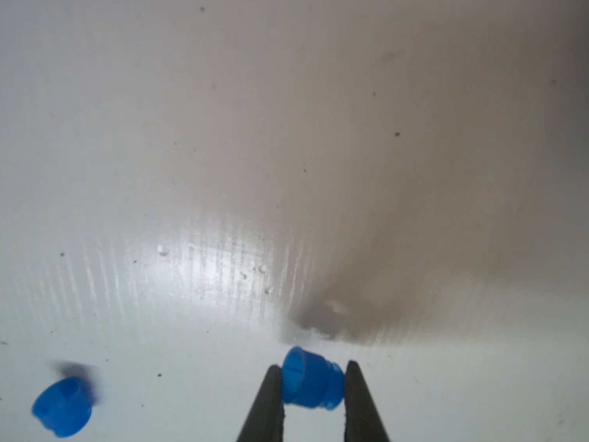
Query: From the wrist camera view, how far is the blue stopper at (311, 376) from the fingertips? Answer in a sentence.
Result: The distance from the fingertips to the blue stopper at (311, 376) is 0.4 inches.
